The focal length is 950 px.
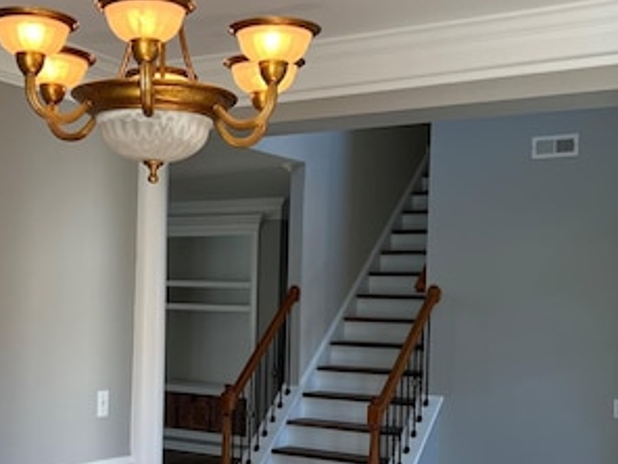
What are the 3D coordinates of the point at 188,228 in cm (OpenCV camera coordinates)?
(-118, -3, 928)

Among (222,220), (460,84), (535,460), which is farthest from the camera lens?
(222,220)

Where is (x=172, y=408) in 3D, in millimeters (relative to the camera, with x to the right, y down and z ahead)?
(-1399, 1807, 9534)

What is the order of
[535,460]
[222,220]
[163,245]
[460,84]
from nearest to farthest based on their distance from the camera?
1. [460,84]
2. [163,245]
3. [535,460]
4. [222,220]

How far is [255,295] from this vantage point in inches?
350

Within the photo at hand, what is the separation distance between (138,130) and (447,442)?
15.9ft

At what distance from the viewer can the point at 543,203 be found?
6.23 metres

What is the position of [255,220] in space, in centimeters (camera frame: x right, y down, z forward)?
(-51, -10, 897)

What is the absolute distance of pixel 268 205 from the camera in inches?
351

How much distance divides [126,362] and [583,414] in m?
3.11

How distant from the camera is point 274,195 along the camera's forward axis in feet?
28.9

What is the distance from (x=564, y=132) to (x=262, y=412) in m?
3.01

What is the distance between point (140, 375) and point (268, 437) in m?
2.64

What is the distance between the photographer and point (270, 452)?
650 centimetres

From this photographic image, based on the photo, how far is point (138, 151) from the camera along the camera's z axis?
2.00 metres

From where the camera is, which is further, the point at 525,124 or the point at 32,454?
the point at 525,124

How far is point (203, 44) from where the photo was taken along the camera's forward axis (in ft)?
12.8

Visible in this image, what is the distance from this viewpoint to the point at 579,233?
612 centimetres

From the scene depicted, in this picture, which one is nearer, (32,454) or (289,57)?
(289,57)

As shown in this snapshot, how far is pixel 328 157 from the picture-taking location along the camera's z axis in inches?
292

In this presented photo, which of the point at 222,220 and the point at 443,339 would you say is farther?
the point at 222,220

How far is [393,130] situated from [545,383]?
3055 millimetres

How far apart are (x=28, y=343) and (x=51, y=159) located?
0.76m
